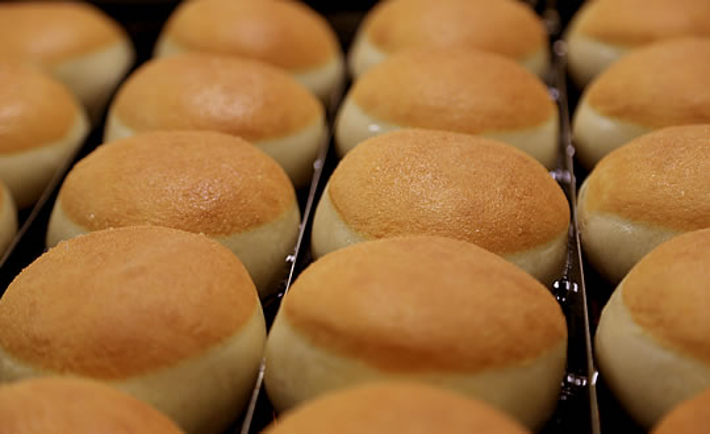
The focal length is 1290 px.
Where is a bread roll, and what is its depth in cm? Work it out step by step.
Location: (420, 326)
Edges: (278, 318), (564, 334)
Apparent span = √((564 - 278)² + (334 - 318)²) = 286 px
Real span ≈ 8.8 cm
Distance from the camera = focal length × real span / apparent span = 1290 × 8.8 / 286 = 39.7 cm
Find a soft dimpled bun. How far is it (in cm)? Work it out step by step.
Location: (446, 199)
Edges: (328, 183), (567, 212)
Apparent span = √((567 - 328)² + (212 - 183)²) = 241 px
Real span ≈ 8.7 cm
Distance from the camera = focal length × real span / apparent span = 1290 × 8.7 / 241 = 46.6 cm
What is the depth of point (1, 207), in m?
0.505
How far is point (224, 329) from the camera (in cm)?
41.1
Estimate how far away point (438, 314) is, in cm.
38.8
